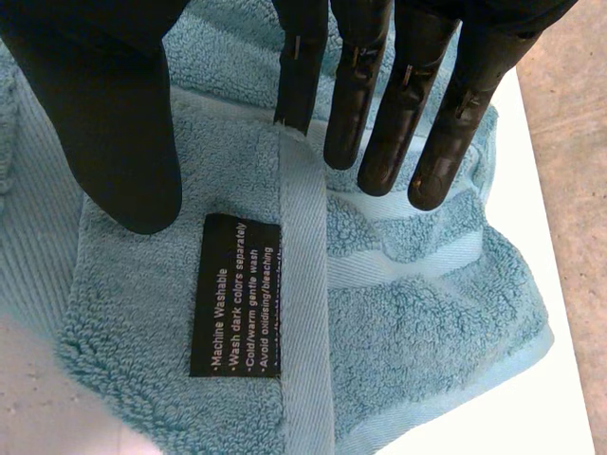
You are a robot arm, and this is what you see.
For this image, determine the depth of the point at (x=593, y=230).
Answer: Approximately 469 mm.
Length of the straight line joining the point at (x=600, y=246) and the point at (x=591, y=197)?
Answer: Somewhere around 64 mm.
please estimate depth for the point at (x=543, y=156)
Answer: I'd say 520 mm.
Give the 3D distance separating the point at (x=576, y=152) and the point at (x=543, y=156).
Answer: ~37 mm
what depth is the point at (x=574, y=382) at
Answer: About 448 mm from the camera.
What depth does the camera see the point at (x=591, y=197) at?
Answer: Approximately 474 mm.
